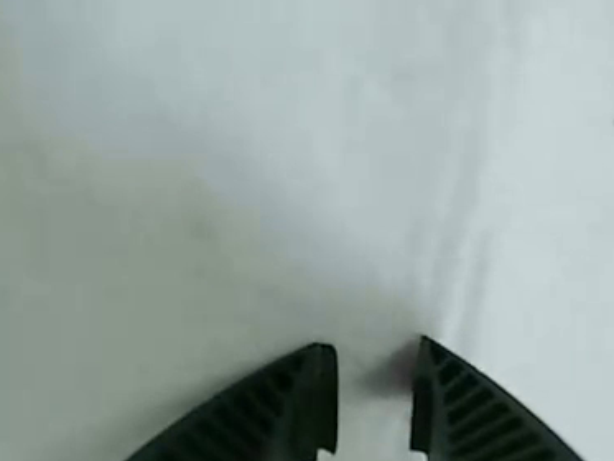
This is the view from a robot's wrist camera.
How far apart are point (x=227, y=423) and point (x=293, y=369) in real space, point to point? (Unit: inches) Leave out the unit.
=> 0.8
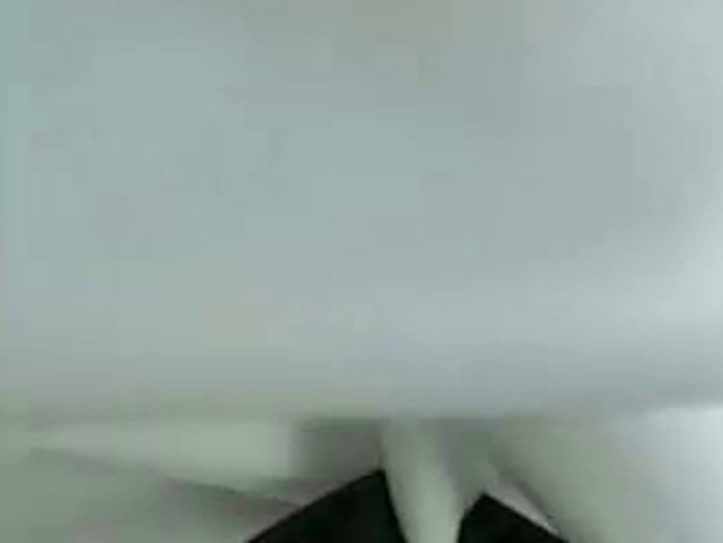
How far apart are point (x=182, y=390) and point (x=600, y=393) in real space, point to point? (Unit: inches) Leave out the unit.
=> 1.9
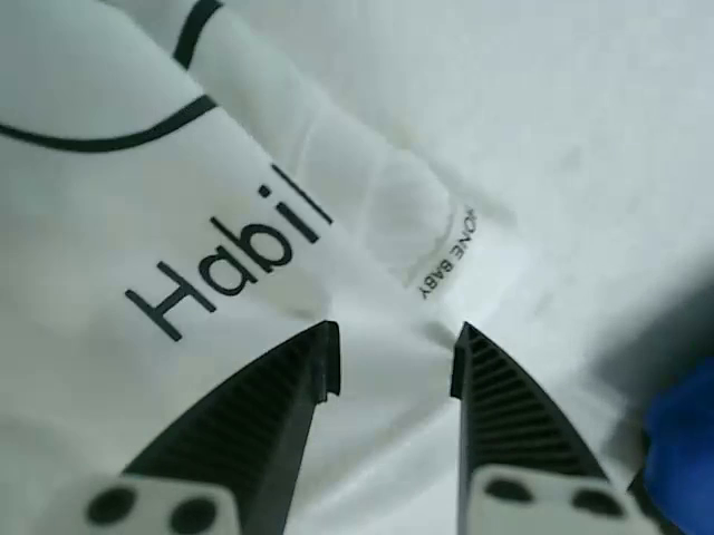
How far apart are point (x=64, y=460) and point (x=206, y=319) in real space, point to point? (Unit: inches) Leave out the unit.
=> 3.2
